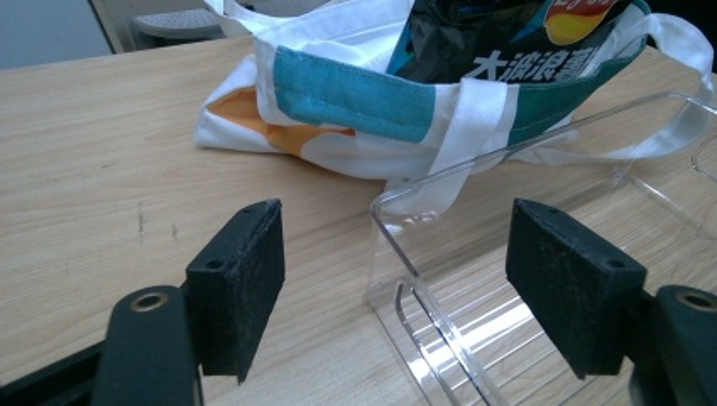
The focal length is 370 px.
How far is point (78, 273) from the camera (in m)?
0.226
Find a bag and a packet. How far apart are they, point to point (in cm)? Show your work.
Bag: at (306, 102), depth: about 20.2 cm
Packet: at (526, 41), depth: about 20.0 cm
Offset in the image plane: about 12.5 cm
Depth offset = 20.2 - 20.0 = 0.2 cm
Total distance = sqrt(offset in the image plane^2 + depth offset^2) = sqrt(12.5^2 + 0.2^2) = 12.5 cm
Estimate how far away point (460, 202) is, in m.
0.280
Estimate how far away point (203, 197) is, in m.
0.273
